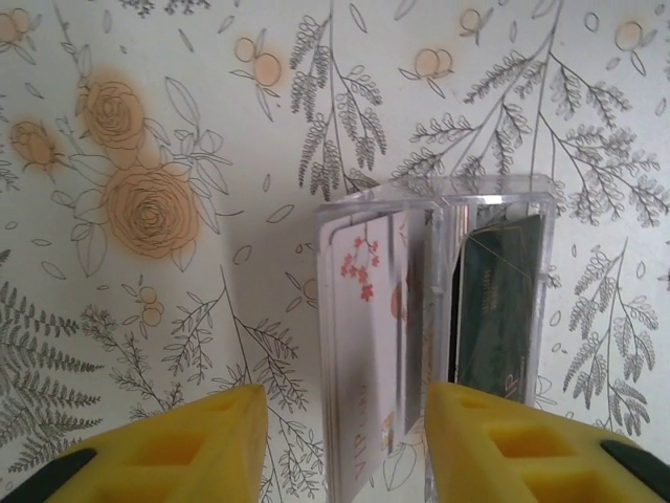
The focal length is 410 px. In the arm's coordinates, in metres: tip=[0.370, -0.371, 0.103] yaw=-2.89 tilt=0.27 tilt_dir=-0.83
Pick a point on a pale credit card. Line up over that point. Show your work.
Pale credit card: at (366, 336)
Spot straight below the gripper: (355, 359)
Gap right in the image ≈ 0.003 m
Gap up in the image ≈ 0.002 m
Image right, in the arm's axes = (cos(yaw), sin(yaw)) = (cos(-2.89), sin(-2.89)) = (-0.969, -0.249)
Image up, in the arm's axes = (-sin(yaw), cos(yaw)) = (0.249, -0.969)
Move = gap right · image right + gap up · image up = 0.003 · (-0.969, -0.249) + 0.002 · (0.249, -0.969) = (-0.002, -0.003) m
Goal = tip + move = (0.370, -0.371) + (-0.002, -0.003) = (0.368, -0.374) m
Length of the move = √((-0.002)² + (-0.003)²) = 0.004 m
Lined up before moving (within 0.02 m)? 0.004 < 0.02, so yes
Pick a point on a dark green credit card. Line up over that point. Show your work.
Dark green credit card: at (504, 303)
Spot straight below the gripper: (355, 359)
Gap right in the image ≈ 0.046 m
Gap up in the image ≈ 0.007 m
Image right, in the arm's axes = (cos(yaw), sin(yaw)) = (cos(-2.89), sin(-2.89)) = (-0.969, -0.249)
Image up, in the arm's axes = (-sin(yaw), cos(yaw)) = (0.249, -0.969)
Move = gap right · image right + gap up · image up = 0.046 · (-0.969, -0.249) + 0.007 · (0.249, -0.969) = (-0.043, -0.018) m
Goal = tip + move = (0.370, -0.371) + (-0.043, -0.018) = (0.327, -0.389) m
Length of the move = √((-0.043)² + (-0.018)²) = 0.047 m
Lined up before moving (within 0.02 m)? 0.047 ≥ 0.02, so no
